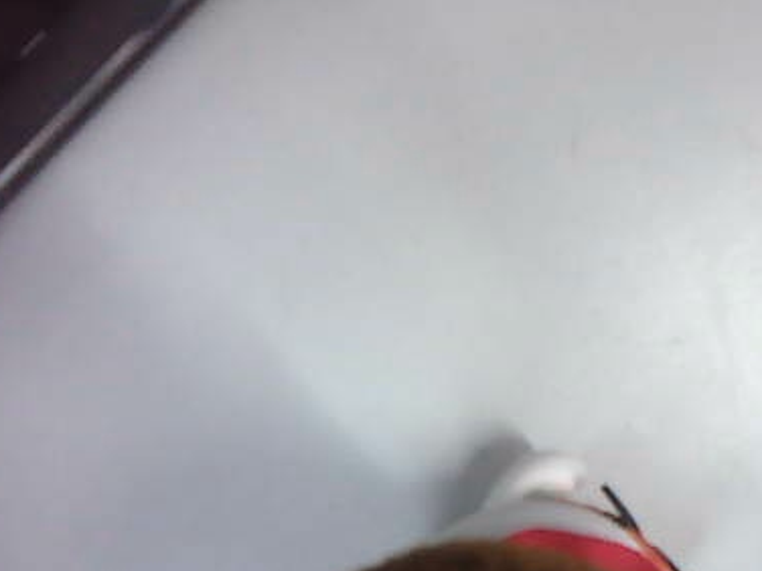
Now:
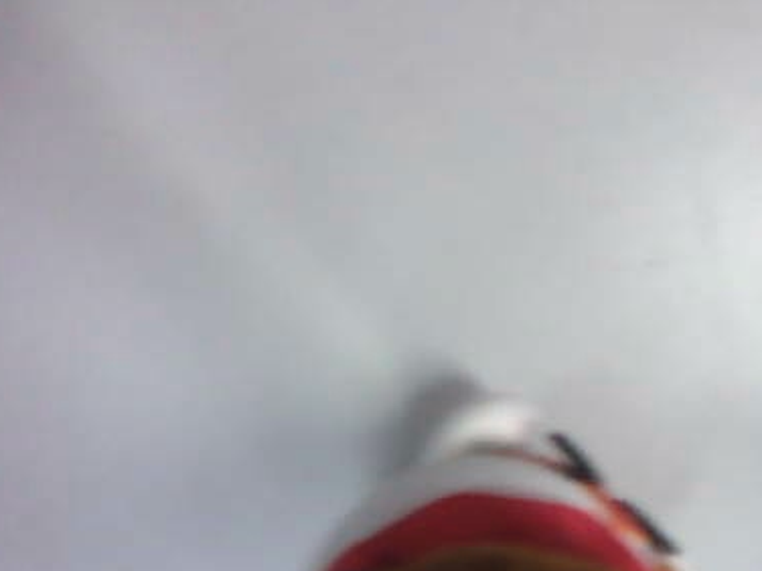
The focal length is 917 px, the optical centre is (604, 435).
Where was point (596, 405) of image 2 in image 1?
[631, 462]
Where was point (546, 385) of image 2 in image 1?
[587, 444]
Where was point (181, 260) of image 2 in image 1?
[281, 337]
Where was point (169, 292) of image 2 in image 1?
[269, 365]
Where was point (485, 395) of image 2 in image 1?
[535, 453]
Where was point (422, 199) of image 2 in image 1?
[486, 286]
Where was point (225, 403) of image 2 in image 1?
[313, 460]
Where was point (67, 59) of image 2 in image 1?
[194, 170]
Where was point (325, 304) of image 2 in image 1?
[401, 375]
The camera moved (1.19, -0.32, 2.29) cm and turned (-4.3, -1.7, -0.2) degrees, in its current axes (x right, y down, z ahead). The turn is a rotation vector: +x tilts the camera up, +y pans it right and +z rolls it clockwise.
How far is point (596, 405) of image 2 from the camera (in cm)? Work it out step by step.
In image 1: (631, 462)
Lens distortion: small
Corrected for the turn = (631, 462) rotated by (4.3, 1.7, 0.2) degrees = (658, 393)
Parallax in x = 658 - 596 = 62 px
Pixels from centre = 658 - 604 = 54 px
Depth = (focal length × move right - pixels from centre × move ahead) / parallax = (917 × 1.19 - 54 × 2.29) / 62 = (1091.23 - 123.66) / 62 = 967.57 / 62 = 15.6 cm
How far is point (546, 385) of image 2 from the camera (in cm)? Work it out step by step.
In image 1: (587, 444)
Lens distortion: small
Corrected for the turn = (587, 444) rotated by (4.3, 1.7, 0.2) degrees = (614, 375)
Parallax in x = 614 - 546 = 68 px
Pixels from centre = 614 - 604 = 10 px
Depth = (focal length × move right - pixels from centre × move ahead) / parallax = (917 × 1.19 - 10 × 2.29) / 68 = (1091.23 - 22.9) / 68 = 1068.33 / 68 = 15.7 cm
